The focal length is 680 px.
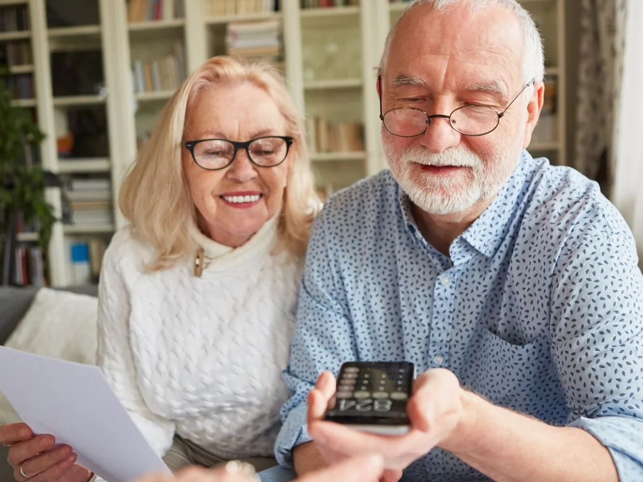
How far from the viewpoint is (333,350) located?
114 cm

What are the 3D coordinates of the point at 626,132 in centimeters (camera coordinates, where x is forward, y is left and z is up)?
(220, -99, 35)

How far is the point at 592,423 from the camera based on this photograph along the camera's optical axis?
78 cm

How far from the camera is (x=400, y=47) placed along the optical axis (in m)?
1.03

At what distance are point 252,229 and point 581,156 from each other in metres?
2.43

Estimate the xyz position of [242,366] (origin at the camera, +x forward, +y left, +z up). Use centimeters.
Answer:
(123, 14, -23)

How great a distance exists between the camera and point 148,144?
53.3 inches

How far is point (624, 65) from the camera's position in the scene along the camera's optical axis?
7.11ft

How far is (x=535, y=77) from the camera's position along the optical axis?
1055mm

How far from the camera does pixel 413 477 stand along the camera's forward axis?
113 centimetres

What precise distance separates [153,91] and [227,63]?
259cm

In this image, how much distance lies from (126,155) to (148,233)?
2.63 meters

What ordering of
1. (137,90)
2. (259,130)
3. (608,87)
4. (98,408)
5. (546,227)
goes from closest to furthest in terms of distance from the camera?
(98,408)
(546,227)
(259,130)
(608,87)
(137,90)

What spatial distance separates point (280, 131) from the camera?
1325 millimetres

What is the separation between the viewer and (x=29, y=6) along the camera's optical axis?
12.3 ft

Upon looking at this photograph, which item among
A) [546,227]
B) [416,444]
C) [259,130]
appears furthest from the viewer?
[259,130]

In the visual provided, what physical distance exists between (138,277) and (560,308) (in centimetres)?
77

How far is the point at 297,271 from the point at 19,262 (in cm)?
305

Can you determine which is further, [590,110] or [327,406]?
[590,110]

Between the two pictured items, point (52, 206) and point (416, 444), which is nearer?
point (416, 444)

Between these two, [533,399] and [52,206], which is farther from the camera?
[52,206]

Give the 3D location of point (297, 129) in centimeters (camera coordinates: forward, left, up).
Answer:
(138, 5, 23)

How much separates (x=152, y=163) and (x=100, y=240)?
275cm
